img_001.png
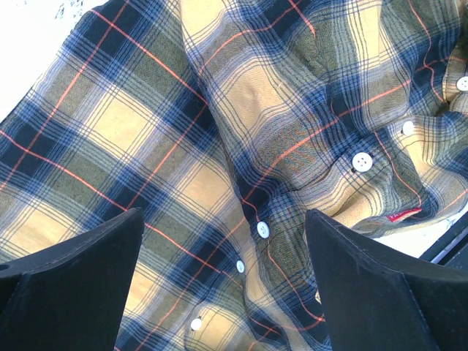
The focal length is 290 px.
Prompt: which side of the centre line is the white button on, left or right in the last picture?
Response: right

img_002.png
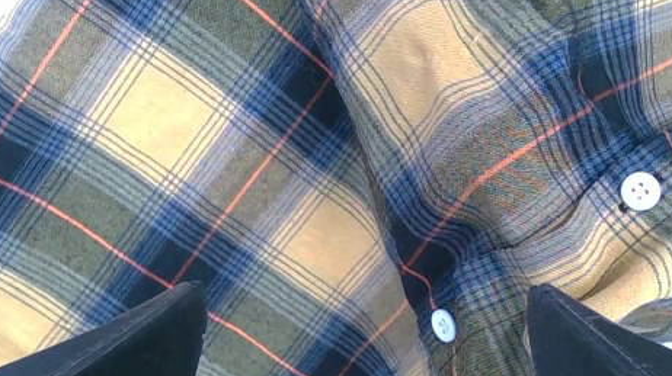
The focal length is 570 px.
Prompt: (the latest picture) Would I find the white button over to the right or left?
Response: right

